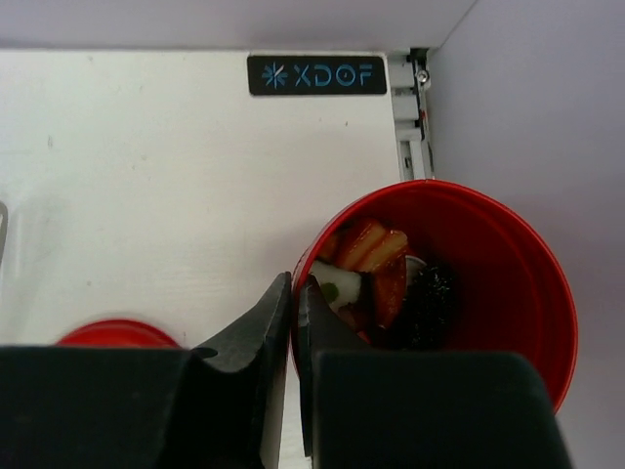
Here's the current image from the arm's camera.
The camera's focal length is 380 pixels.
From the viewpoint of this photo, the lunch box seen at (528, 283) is 7in away.
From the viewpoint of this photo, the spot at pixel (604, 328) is 8in away.
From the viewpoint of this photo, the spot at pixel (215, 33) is 11in away.
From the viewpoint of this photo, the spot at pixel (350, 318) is 8in away.
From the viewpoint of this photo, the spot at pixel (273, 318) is 4in away.
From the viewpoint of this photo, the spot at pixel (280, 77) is 12in away.
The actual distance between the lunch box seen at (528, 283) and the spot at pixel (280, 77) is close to 9in.
